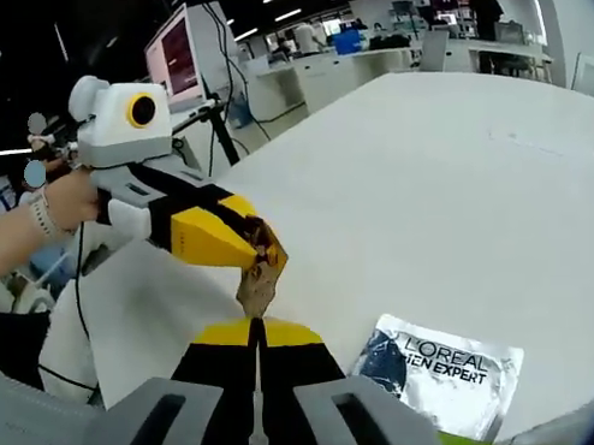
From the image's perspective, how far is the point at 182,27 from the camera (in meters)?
0.39

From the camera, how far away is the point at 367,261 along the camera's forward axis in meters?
0.22

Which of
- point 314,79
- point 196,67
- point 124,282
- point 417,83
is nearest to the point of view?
point 124,282

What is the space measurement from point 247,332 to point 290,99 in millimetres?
3818

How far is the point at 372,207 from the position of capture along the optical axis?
0.898 ft

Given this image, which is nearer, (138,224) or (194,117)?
(138,224)

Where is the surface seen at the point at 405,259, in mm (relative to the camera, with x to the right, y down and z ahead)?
(95, 32, 206)

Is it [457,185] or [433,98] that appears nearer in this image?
[457,185]

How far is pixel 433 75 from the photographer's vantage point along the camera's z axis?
0.68m

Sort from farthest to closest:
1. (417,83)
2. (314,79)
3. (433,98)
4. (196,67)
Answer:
(314,79) > (417,83) > (433,98) > (196,67)

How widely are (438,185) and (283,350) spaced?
0.26m

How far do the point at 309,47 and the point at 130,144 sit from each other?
4521mm

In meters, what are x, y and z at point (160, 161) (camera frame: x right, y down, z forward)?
(-0.111, -0.049, 0.183)

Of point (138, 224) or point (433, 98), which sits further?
point (433, 98)

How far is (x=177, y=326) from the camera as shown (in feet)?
0.70

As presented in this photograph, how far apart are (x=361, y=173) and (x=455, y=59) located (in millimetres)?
1966

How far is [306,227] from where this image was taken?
280 mm

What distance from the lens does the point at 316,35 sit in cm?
357.2

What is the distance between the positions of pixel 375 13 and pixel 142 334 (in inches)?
228.13

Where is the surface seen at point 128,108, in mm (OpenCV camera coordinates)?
(-118, -81, 139)

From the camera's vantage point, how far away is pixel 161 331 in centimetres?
21.0

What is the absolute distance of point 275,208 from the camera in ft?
1.07

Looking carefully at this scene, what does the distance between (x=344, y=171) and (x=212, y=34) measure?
426.7cm
